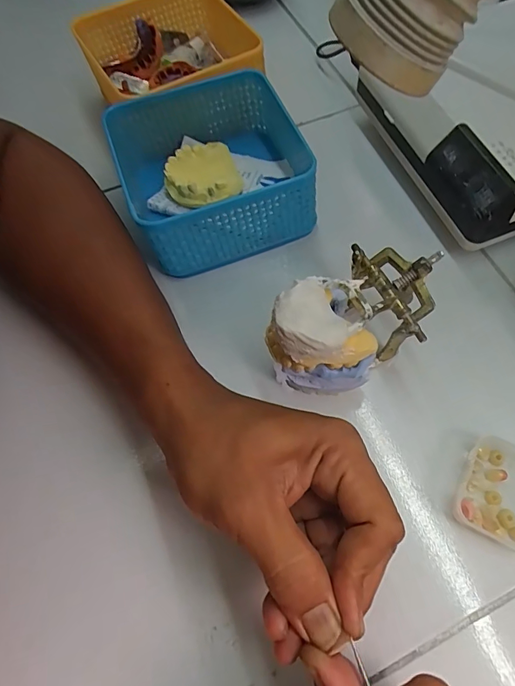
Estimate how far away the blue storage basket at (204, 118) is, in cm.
32.6
